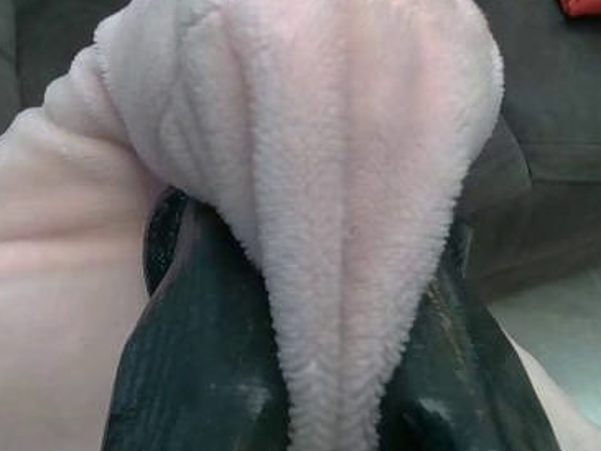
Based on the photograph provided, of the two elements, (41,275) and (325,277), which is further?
(41,275)

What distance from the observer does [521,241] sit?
31.13 inches

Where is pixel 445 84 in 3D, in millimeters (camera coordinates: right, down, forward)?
(14, -14, 66)

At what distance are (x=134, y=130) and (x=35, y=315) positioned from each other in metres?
0.042

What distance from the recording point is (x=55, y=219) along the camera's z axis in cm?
11.3

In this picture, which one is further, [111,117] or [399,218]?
[111,117]

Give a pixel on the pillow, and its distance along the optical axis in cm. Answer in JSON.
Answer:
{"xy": [326, 175], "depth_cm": 6.1}

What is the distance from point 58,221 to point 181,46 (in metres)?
0.057

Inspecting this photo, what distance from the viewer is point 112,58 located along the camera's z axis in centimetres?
9.3

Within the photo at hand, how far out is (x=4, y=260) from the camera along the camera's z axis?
0.112 m

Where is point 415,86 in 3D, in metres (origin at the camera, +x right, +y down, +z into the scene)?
(0.011, -0.014, 0.065)

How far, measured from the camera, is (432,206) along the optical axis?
64mm

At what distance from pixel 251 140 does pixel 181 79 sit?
0.036 ft

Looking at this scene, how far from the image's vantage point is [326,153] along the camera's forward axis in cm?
6.1

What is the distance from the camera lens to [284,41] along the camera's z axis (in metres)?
0.061

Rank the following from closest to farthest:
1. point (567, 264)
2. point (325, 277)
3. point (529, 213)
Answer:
point (325, 277)
point (529, 213)
point (567, 264)

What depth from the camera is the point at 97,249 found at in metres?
0.113

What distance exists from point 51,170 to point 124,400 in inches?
2.47
